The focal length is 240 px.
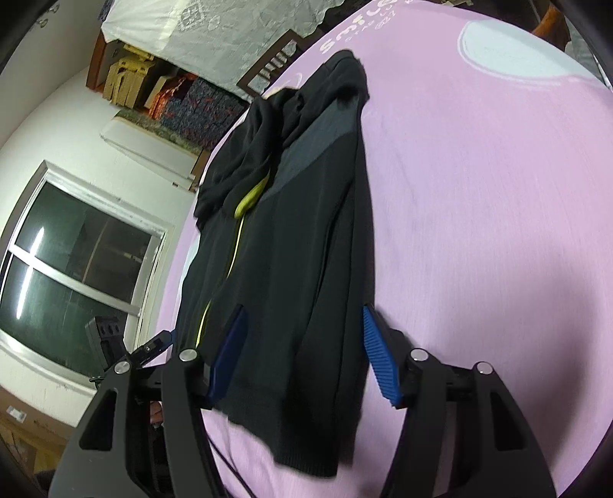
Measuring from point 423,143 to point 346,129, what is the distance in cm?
8.6

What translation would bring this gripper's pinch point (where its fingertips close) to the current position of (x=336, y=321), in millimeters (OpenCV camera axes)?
(16, 1, -8)

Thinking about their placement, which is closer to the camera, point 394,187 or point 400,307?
point 400,307

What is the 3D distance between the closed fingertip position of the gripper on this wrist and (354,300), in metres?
0.029

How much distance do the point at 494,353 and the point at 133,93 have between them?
1977mm

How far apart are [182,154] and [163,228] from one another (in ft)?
1.923

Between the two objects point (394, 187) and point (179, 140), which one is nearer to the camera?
point (394, 187)

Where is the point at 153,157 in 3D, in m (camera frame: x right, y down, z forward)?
(-1.045, -0.654, 1.300)

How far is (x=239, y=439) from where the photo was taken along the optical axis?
0.141 m

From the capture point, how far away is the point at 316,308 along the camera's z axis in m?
0.131

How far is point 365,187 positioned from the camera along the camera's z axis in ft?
0.511

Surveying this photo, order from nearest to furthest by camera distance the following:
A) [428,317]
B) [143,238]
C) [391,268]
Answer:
[428,317] → [391,268] → [143,238]

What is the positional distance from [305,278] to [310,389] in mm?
70

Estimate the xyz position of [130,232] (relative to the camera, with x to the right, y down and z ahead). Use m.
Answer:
(-1.146, -0.125, 1.252)

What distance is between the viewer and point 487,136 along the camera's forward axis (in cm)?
9.3

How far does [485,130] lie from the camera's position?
0.094 meters

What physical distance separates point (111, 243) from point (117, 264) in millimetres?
147

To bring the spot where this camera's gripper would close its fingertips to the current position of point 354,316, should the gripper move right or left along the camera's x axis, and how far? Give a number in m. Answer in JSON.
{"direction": "right", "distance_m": 0.026}

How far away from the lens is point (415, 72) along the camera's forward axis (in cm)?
15.5

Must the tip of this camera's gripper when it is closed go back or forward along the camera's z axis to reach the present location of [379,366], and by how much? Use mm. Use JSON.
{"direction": "back", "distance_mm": 49}

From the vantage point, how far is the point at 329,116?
220 millimetres

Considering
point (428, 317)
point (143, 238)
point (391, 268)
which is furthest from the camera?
point (143, 238)

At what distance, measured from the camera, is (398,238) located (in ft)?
0.399

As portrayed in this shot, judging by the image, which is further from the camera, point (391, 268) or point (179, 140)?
point (179, 140)

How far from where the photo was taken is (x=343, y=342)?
0.379 ft

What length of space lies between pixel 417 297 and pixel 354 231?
0.056 meters

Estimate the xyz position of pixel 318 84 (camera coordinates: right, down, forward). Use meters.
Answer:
(0.021, -0.232, 0.267)
